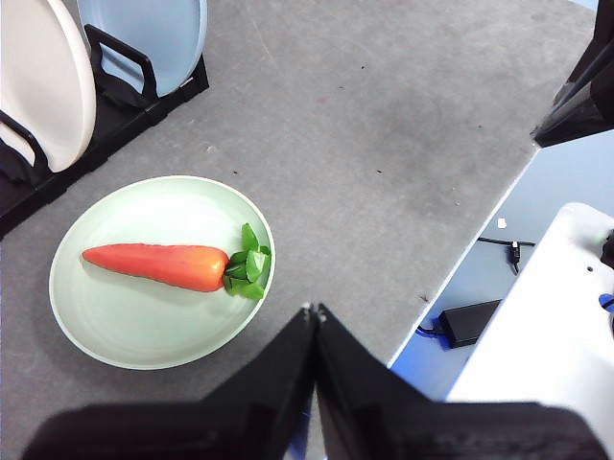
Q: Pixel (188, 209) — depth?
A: 45.1 cm
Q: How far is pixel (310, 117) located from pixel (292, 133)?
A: 3.6 cm
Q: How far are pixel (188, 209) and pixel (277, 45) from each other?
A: 29.2 cm
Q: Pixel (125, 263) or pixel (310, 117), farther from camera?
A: Pixel (310, 117)
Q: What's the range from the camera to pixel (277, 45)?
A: 60.5 cm
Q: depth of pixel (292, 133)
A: 51.9 cm
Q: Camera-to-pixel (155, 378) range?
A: 37.3 cm
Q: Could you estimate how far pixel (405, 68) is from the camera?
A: 58.9 cm
